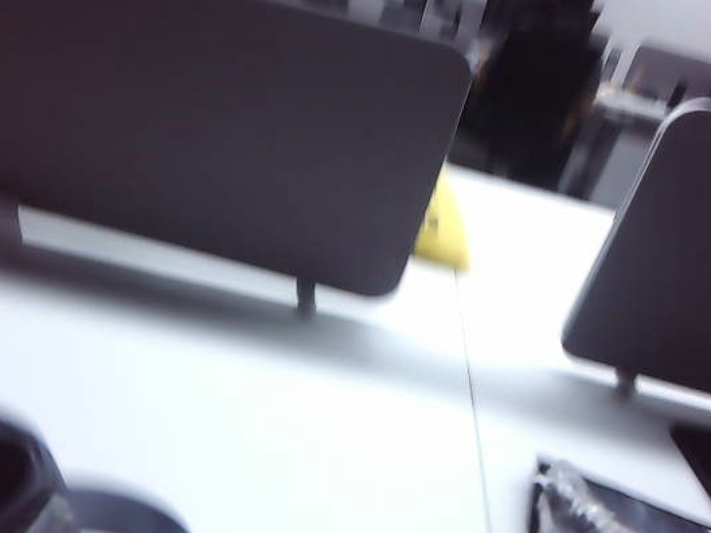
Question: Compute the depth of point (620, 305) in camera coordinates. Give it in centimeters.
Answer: About 68.1 cm from the camera.

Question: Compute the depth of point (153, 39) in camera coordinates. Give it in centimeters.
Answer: About 59.6 cm from the camera.

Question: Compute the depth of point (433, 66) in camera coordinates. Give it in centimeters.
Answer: About 58.2 cm from the camera.

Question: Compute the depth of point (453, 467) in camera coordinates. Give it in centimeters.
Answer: About 55.1 cm from the camera.

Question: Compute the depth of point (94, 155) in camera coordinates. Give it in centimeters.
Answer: About 65.7 cm from the camera.

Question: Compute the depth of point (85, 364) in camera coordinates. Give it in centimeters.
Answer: About 54.2 cm from the camera.

